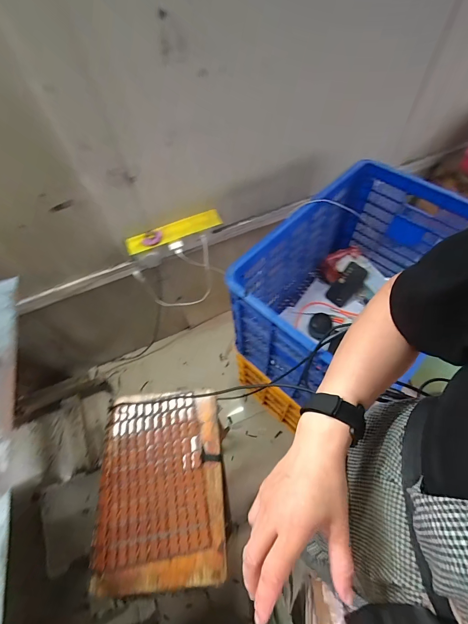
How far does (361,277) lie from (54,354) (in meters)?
1.203

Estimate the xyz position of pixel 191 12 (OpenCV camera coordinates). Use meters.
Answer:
(-0.081, -0.568, 0.560)

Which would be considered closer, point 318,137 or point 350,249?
point 350,249

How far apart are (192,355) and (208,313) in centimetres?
20.4

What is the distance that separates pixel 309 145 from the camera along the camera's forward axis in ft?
4.732

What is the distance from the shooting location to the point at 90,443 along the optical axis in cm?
112.6

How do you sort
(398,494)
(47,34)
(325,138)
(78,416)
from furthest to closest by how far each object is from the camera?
(325,138) → (78,416) → (47,34) → (398,494)

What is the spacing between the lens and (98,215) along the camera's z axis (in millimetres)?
795

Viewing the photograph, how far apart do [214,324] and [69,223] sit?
0.732 meters

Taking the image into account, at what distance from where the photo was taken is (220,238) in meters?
1.020

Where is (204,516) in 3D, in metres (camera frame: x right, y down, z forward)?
(-0.056, 0.386, 0.557)

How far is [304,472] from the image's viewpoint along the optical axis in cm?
27.2

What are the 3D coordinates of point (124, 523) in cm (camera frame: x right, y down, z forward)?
(-20.8, 40.1, 56.0)

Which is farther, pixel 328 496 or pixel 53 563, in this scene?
pixel 53 563

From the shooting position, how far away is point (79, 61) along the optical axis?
0.532m

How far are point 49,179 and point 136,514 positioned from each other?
0.739m

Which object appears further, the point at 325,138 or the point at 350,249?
the point at 325,138

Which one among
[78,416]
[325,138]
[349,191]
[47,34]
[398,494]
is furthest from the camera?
[325,138]

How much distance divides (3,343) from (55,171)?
393mm

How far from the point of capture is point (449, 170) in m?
1.152

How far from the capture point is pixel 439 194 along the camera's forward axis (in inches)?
29.55

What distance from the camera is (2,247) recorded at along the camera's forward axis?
760mm

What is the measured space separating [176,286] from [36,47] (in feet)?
2.545
